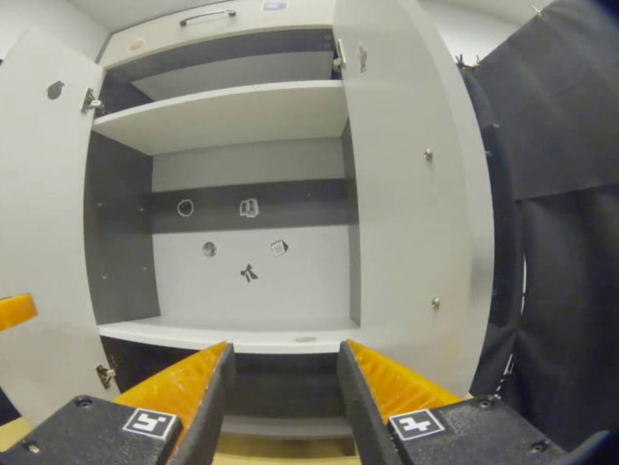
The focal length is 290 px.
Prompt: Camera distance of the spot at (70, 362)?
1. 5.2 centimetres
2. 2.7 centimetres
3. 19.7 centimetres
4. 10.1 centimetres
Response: 3

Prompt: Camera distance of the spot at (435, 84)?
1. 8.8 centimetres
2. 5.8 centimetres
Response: 1

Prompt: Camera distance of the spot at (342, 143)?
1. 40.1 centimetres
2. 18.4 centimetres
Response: 1

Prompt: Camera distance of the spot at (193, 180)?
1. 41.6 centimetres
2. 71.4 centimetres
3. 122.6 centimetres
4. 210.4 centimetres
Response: 1

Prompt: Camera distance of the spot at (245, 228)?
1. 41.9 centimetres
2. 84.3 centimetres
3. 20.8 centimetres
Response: 1

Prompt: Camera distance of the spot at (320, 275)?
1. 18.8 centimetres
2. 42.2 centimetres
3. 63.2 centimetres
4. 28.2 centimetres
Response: 2

